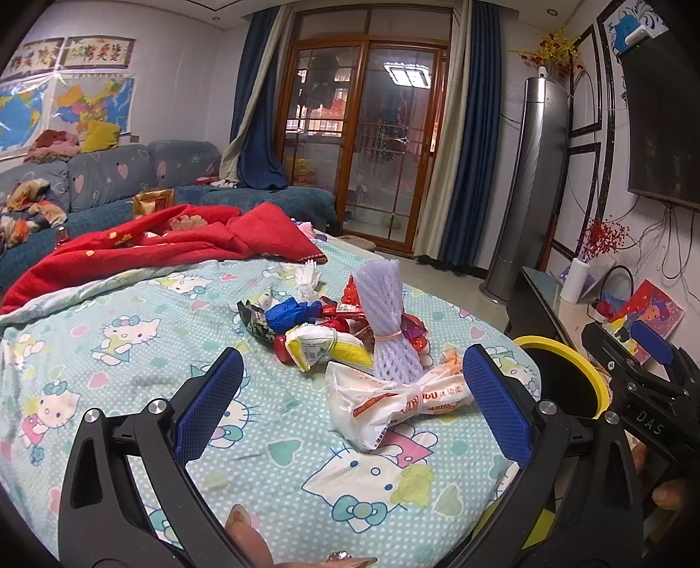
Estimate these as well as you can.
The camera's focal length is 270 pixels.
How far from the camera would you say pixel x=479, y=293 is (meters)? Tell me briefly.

From the lens, pixel x=479, y=293 is about 1.952 m away.

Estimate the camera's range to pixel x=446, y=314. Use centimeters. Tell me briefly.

From the lens, pixel x=446, y=314 is about 43.3 cm away.

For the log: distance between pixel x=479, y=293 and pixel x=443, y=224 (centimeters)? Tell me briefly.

A string stretched from pixel x=479, y=293 to pixel x=443, y=224 would measure 63.0 cm.

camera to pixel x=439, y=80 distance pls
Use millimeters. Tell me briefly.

The distance from the camera to pixel x=439, y=80 is 1898 mm.

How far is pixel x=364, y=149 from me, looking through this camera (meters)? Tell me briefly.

In camera coordinates, pixel x=364, y=149 has a depth of 2.447 m.

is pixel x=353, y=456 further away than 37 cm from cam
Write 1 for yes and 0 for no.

0

